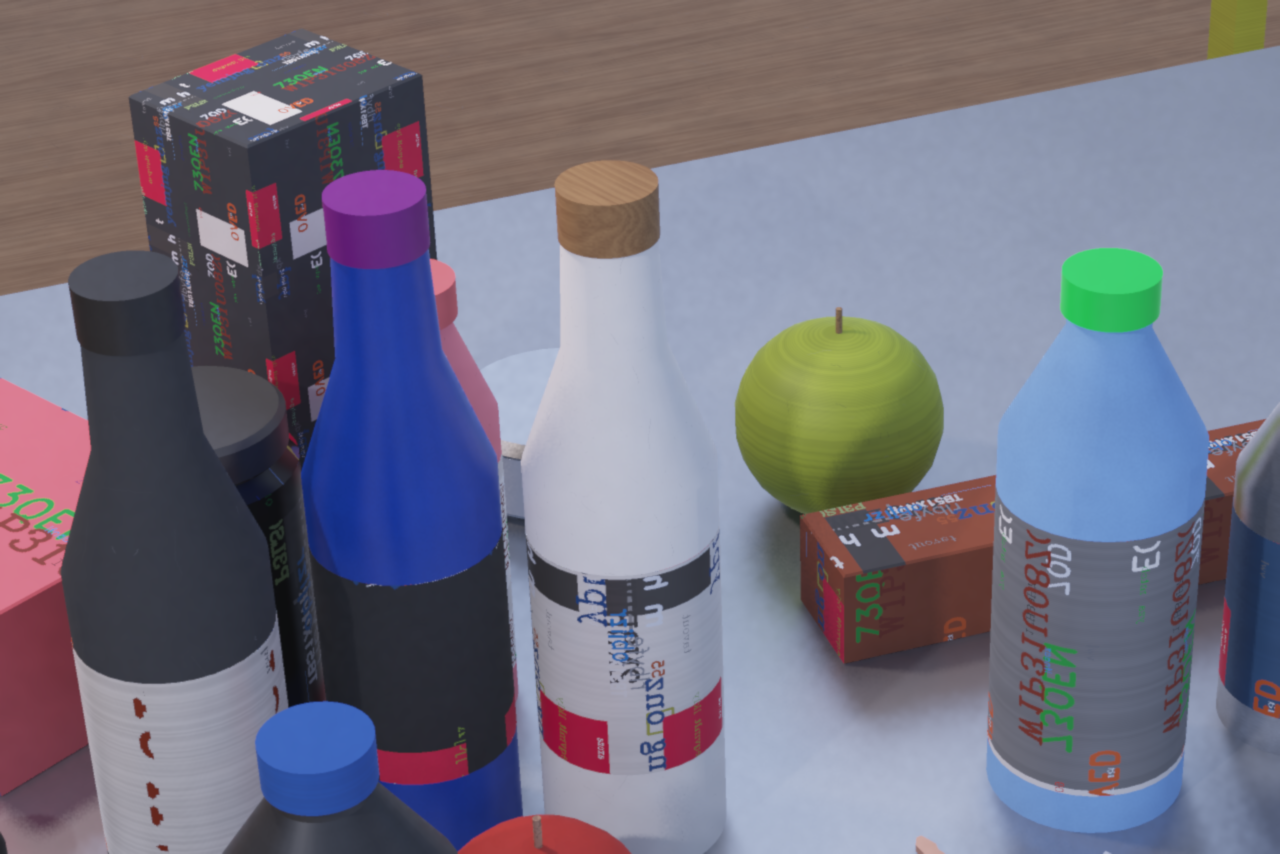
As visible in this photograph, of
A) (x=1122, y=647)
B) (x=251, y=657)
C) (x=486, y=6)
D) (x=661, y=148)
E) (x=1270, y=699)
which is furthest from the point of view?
(x=486, y=6)

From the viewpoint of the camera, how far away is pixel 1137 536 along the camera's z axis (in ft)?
2.784

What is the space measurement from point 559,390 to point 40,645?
222 mm

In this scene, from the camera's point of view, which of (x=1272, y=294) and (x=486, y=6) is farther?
(x=486, y=6)

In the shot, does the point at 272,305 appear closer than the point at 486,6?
Yes

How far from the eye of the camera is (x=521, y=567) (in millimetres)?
1052

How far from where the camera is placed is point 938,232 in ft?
4.197

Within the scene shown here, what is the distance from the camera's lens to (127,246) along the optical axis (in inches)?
117.13

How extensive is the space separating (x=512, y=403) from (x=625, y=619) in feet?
0.841

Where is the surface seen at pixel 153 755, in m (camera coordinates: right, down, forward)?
(-0.141, 0.095, 0.812)

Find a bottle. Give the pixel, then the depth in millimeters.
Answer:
(1096, 562), 853 millimeters

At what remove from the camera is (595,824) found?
2.918 ft

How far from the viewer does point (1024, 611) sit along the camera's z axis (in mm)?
876

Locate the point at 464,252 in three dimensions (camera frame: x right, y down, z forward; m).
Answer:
(-0.080, -0.080, 1.279)

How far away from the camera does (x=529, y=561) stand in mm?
861

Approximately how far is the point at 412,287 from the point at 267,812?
174 mm

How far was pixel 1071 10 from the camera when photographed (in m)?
3.441

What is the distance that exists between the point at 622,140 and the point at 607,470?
7.747 feet
